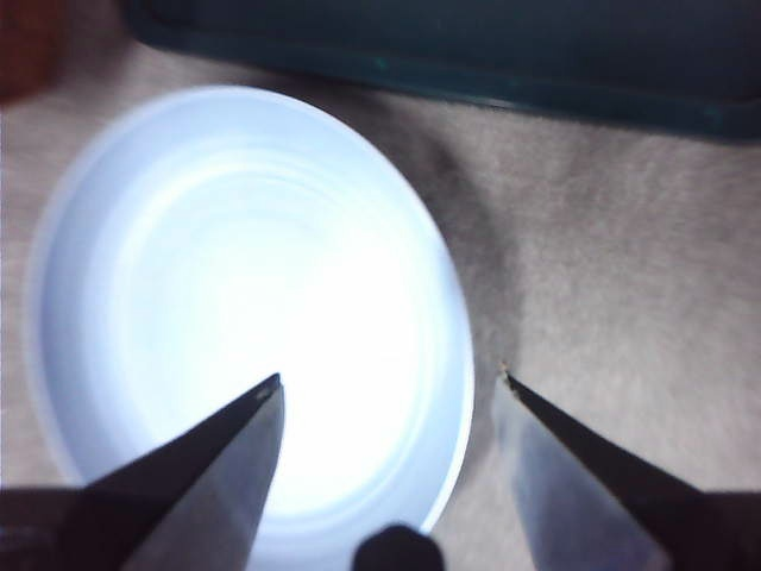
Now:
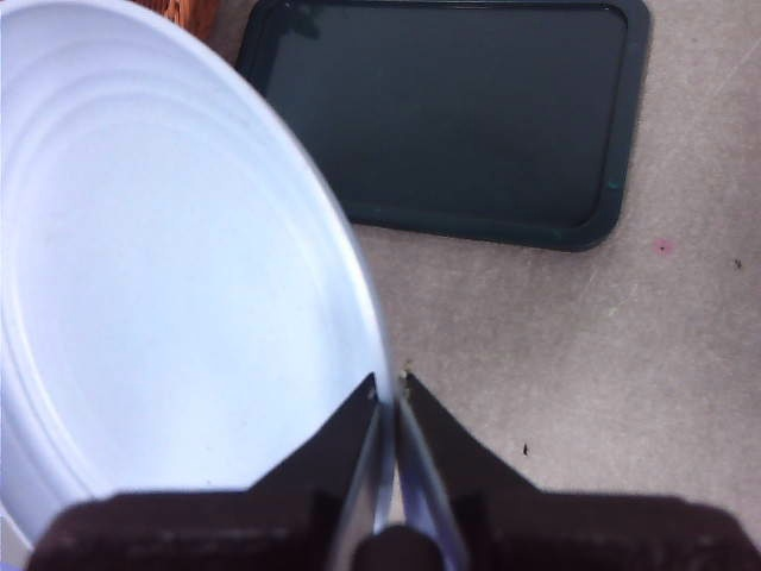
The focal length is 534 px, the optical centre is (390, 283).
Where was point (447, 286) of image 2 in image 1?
[497, 202]
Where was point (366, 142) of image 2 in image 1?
out of view
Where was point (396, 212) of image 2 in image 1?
[413, 66]
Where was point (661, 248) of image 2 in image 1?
out of view
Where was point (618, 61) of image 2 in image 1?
out of view
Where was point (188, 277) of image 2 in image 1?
out of view
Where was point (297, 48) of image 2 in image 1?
out of view
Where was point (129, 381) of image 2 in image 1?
out of view
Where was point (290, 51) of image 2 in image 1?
out of view
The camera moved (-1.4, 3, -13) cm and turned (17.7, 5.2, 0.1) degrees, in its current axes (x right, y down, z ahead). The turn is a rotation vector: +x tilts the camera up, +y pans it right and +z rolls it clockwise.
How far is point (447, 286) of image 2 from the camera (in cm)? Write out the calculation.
Same point in image 1: (497, 202)
Lens distortion: small
With the camera's turn undone = (497, 202) rotated by (-17.7, -5.2, -0.1) degrees = (447, 368)
Parallax in y = 368 − 286 = 82 px
Pixels from centre = 368 − 283 = 85 px
Depth = (focal length × move down − pixels from centre × move ahead) ÷ parallax = (534 × 3 − 85 × (-13)) ÷ 82 = (1602 − (-1105)) ÷ 82 = 2707 ÷ 82 = 33.0 cm
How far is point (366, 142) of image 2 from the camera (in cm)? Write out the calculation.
Same point in image 1: out of view, so can't triangulate
Depth ≈ 35.2 cm
